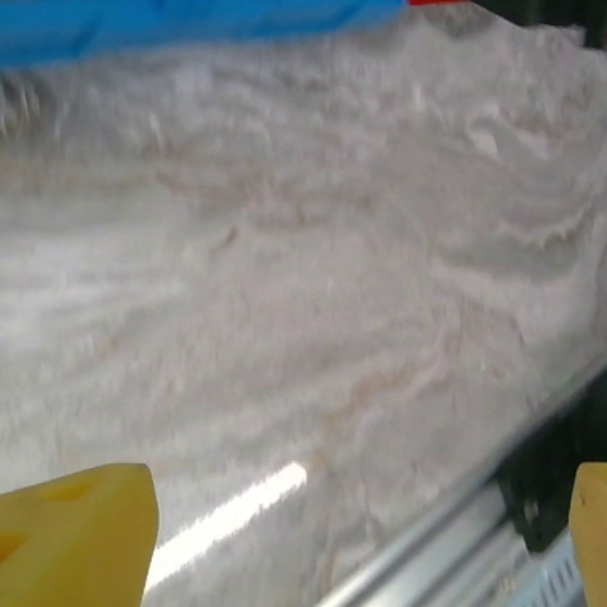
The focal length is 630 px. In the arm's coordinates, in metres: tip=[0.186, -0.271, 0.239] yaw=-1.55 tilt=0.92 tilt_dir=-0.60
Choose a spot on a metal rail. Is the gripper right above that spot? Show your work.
Metal rail: at (459, 566)
Going straight down, the gripper lands at: (45, 452)
Error right in the picture ≈ 0.253 m
Error up in the picture ≈ -0.074 m
Picture right, in the arm's axes = (cos(yaw), sin(yaw)) = (cos(-1.55), sin(-1.55)) = (0.021, -1.000)
Picture up, in the arm's axes = (-sin(yaw), cos(yaw)) = (1.000, 0.021)
Move = error right · picture right + error up · picture up = 0.253 · (0.021, -1.000) + (-0.074) · (1.000, 0.021) = (-0.069, -0.255) m
Target = tip + move = (0.186, -0.271) + (-0.069, -0.255) = (0.117, -0.526) m
Distance to move = √((-0.069)² + (-0.255)²) = 0.264 m
Lined up (within 0.02 m)? 0.264 ≥ 0.02, so no
